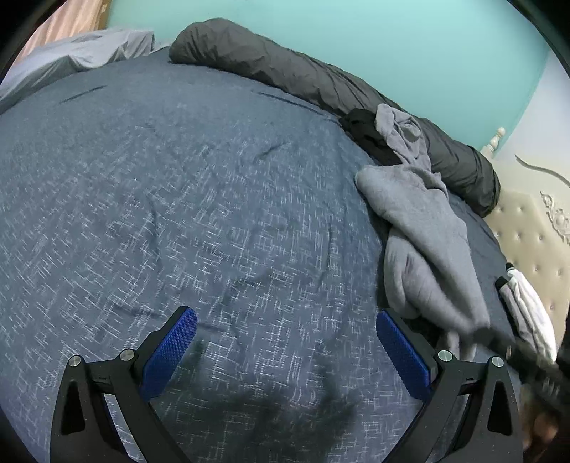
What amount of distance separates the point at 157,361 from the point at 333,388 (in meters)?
0.158

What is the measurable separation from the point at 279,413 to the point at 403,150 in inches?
30.59

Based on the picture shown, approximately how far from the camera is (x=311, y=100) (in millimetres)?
711

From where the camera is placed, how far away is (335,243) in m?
0.274

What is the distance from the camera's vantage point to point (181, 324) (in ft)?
0.304

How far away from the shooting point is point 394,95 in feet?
2.791

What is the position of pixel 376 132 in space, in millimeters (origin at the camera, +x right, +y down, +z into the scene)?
(297, -356, 603)

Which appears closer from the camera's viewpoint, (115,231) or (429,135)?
(115,231)

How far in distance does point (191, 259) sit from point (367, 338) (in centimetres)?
19.7

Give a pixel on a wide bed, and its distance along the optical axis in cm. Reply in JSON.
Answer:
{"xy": [177, 199], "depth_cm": 21.4}

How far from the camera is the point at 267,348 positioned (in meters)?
0.168

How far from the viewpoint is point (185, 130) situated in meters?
0.300

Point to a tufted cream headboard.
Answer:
(530, 228)

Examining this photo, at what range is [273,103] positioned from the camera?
55.7 cm

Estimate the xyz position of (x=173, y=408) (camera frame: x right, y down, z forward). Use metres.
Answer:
(-0.076, 0.114, 0.103)

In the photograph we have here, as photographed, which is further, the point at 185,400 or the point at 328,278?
the point at 328,278

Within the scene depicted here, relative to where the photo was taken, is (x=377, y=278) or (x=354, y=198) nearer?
(x=377, y=278)

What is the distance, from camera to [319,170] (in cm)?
38.4

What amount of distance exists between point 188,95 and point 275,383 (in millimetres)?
586

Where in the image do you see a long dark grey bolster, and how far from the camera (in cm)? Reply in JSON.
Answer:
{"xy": [320, 82], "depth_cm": 68.1}
